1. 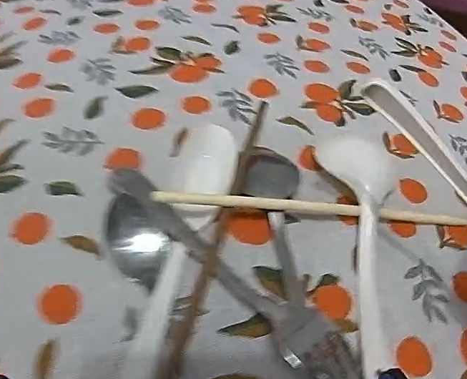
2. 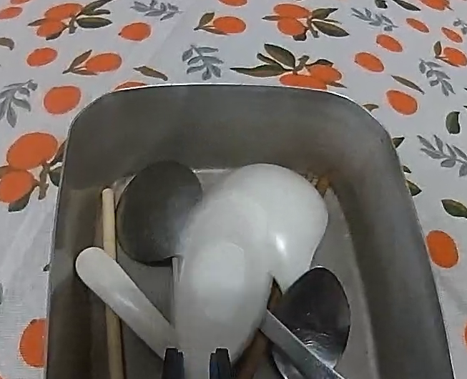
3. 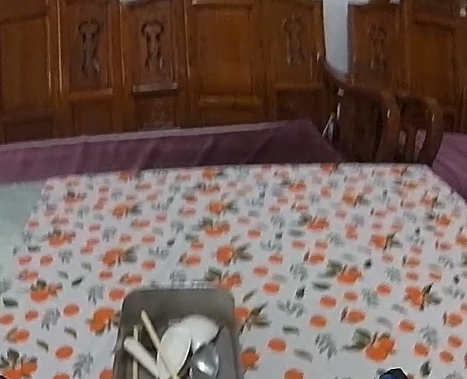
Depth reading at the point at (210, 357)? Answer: Somewhere near 0.425 m.
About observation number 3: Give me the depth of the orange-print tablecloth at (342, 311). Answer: The depth is 0.530 m.
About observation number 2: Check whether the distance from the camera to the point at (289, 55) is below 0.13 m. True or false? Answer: false
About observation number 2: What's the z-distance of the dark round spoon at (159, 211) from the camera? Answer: The dark round spoon at (159, 211) sits about 0.181 m away.
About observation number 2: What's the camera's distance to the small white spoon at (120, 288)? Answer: About 0.145 m.
